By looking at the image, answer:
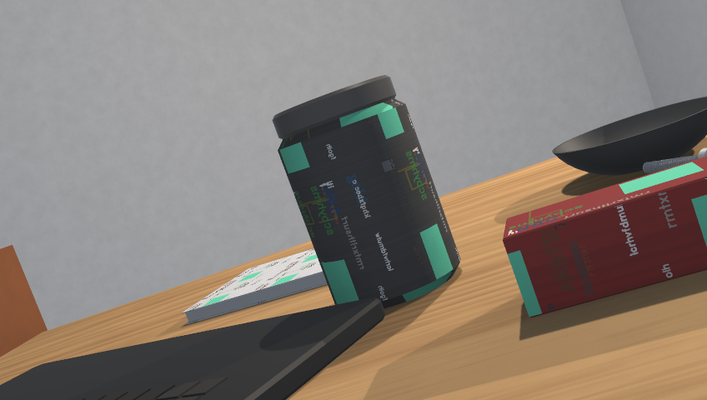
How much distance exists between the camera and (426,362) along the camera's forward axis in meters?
0.329

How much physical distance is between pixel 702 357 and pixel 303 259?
454 millimetres

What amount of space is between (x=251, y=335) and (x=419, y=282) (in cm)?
10.1

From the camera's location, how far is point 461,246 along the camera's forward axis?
54.0 cm

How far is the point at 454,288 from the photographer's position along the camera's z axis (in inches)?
17.03

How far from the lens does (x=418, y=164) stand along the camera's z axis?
0.448 metres

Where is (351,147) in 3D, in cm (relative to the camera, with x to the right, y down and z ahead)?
(-0.1, -2.9, 42.8)

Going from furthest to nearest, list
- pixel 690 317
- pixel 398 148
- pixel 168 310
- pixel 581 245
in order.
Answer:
1. pixel 168 310
2. pixel 398 148
3. pixel 581 245
4. pixel 690 317

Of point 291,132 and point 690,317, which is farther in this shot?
point 291,132

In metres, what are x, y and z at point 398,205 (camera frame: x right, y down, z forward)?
(0.025, 0.003, 0.435)

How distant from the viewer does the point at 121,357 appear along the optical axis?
518 millimetres

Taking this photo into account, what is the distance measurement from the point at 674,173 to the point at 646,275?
0.161 ft

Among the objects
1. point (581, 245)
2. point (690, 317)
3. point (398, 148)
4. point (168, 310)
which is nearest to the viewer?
point (690, 317)

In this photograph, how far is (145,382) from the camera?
42.2cm

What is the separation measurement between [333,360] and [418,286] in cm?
8.0

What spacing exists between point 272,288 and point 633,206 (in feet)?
1.101

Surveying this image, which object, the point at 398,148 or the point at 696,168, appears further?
the point at 398,148

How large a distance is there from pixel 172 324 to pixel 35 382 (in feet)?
0.422

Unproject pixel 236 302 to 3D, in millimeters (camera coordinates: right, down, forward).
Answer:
(-92, 81, 608)

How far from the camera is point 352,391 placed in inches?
12.88

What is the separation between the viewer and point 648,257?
0.321 m

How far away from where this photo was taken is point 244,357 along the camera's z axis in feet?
1.312
